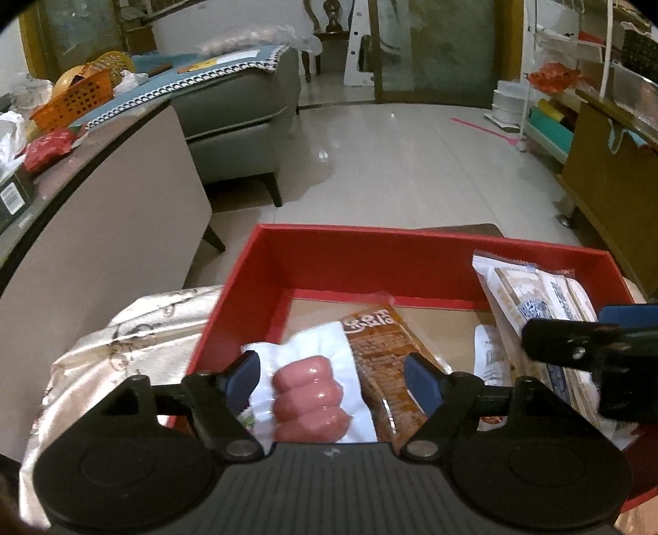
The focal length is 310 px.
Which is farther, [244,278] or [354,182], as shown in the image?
[354,182]

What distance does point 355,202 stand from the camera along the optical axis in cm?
80.0

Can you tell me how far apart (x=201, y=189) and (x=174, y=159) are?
121 mm

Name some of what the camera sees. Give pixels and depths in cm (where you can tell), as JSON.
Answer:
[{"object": "orange basket", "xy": [74, 98]}, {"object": "shiny cloth", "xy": [123, 337], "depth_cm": 21.4}, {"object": "grey sofa", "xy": [246, 107], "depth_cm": 55.9}, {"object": "wooden cabinet", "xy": [608, 173]}, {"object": "long white packet", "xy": [534, 296], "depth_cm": 14.9}, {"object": "open red box", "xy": [370, 234], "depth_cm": 20.1}]

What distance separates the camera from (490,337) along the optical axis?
200 mm

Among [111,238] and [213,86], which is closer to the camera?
[111,238]

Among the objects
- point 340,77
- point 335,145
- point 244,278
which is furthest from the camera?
point 340,77

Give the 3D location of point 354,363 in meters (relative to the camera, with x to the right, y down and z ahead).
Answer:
(0.013, 0.044, 0.169)

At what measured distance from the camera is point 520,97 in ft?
3.203

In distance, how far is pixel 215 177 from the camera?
26.92 inches

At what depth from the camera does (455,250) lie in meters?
0.195

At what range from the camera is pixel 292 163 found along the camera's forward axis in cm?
98.4

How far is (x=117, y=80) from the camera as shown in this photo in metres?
0.624

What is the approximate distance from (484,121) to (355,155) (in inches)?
30.59

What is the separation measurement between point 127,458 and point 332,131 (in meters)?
1.303

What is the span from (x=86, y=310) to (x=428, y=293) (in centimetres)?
35.7

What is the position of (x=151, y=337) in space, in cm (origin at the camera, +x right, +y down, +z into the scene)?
(-15.0, 4.3, 22.3)

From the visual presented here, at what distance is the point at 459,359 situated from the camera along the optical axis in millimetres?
201
